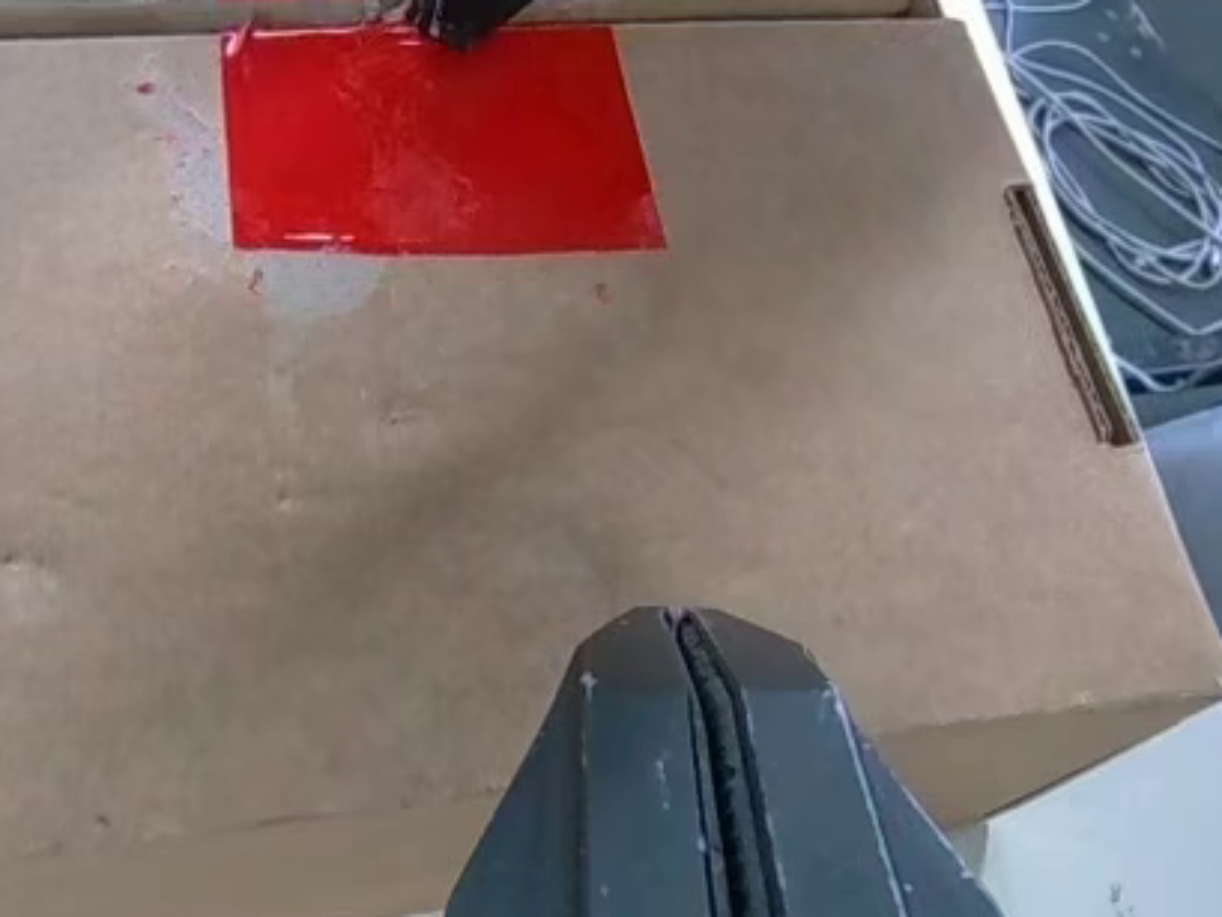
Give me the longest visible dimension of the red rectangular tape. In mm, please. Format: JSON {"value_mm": 40}
